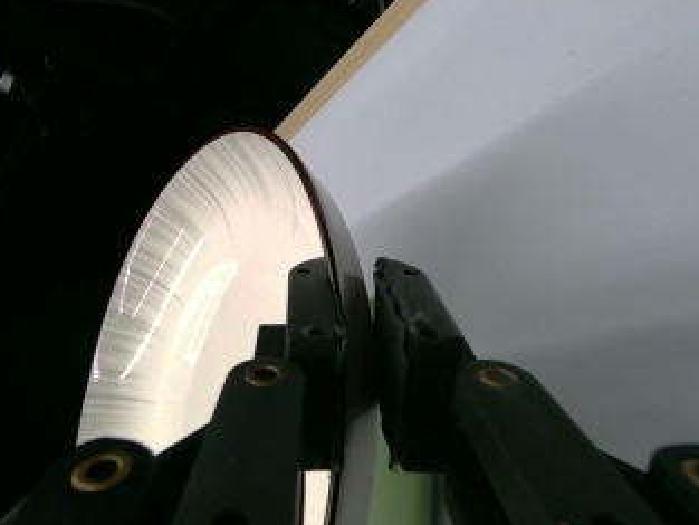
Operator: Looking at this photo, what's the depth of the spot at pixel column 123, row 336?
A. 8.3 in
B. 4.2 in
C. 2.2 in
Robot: A.
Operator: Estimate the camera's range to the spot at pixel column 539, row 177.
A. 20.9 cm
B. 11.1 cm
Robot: A.
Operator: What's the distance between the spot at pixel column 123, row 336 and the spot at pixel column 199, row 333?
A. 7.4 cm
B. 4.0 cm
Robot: B.
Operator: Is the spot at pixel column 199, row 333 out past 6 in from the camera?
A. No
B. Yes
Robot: B.
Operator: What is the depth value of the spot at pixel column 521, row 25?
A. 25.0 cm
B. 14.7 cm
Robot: A.
